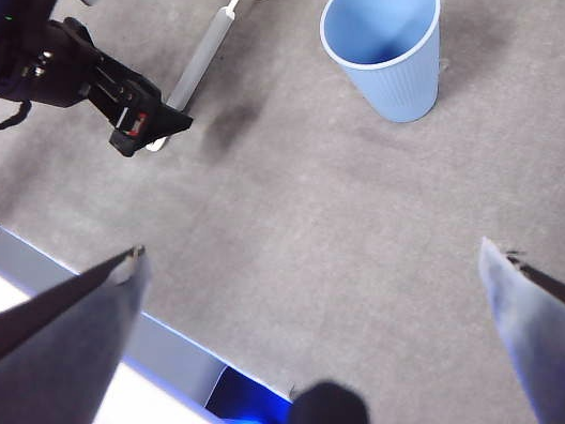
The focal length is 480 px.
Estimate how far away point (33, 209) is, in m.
0.509
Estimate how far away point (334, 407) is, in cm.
10.3
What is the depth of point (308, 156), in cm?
42.9
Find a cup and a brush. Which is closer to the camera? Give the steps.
Cup: pixel (386, 44), depth ≈ 40.1 cm
Brush: pixel (213, 44), depth ≈ 50.6 cm
Depths: 40.1 < 50.6
Answer: cup
